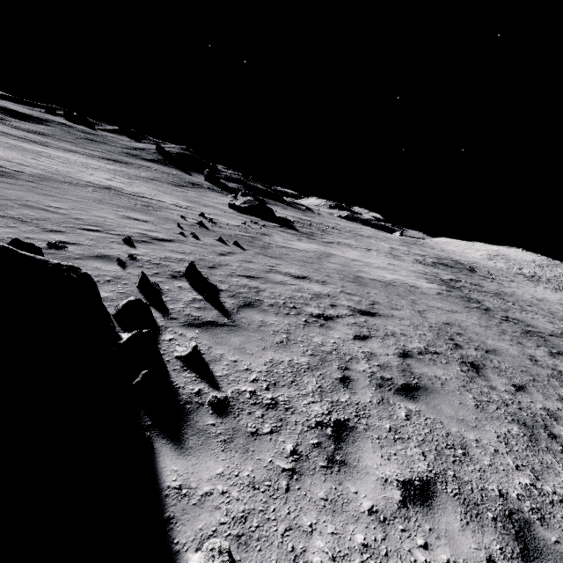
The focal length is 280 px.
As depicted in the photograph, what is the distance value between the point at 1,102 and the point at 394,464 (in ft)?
383

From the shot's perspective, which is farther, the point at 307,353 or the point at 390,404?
the point at 307,353

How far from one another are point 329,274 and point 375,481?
35.3 feet

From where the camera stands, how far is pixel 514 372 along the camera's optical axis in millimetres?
8000

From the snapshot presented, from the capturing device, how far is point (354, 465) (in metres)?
3.36

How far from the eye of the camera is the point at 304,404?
4.18m

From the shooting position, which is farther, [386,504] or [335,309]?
[335,309]

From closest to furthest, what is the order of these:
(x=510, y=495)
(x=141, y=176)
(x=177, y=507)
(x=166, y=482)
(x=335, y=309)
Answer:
(x=177, y=507) < (x=166, y=482) < (x=510, y=495) < (x=335, y=309) < (x=141, y=176)

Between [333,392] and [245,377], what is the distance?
1.49m

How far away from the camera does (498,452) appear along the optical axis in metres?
4.41

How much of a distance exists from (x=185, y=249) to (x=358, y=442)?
875cm

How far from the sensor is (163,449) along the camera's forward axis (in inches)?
113

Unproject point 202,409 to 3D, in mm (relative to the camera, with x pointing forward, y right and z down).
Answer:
(3514, -983, 1598)

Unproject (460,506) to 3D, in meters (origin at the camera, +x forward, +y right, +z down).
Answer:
(3.25, 2.06, 2.59)

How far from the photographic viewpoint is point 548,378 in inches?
327

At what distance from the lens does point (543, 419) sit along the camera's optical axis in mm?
5879

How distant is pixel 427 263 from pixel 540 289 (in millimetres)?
18511

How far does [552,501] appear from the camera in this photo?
3732 mm

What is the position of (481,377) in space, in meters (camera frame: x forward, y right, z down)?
(7.02, 4.99, 2.40)

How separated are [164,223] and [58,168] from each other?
14351 mm

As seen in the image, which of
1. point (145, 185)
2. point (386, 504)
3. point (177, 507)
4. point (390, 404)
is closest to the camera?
point (177, 507)

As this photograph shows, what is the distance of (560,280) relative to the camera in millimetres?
50094

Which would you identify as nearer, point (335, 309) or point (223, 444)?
point (223, 444)
